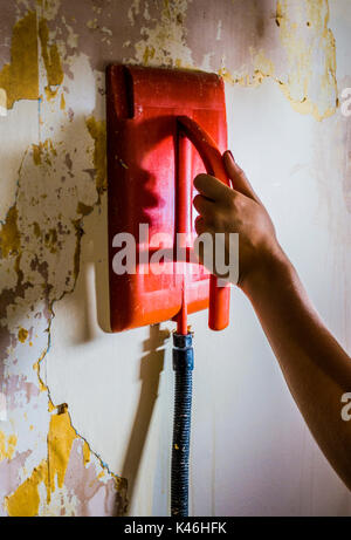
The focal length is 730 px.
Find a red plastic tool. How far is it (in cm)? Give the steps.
Position in the image: (160, 188)
Endpoints: (160, 68), (160, 321)
Size in pixels = 321 - 68 = 253 px
Physical size ≈ 26.9 cm
Distance from the camera = focal length × physical size / size in pixels = 730 × 26.9 / 253 = 77.6 cm
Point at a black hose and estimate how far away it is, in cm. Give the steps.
Position in the image: (180, 423)
Endpoints: (178, 514), (183, 336)
Size in pixels = √((183 - 178)² + (514 - 336)²) = 178 px
Physical size ≈ 20.2 cm
Distance from the camera = focal length × physical size / size in pixels = 730 × 20.2 / 178 = 82.8 cm
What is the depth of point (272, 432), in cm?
99.9
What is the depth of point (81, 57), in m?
0.754
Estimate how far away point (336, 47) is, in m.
0.958
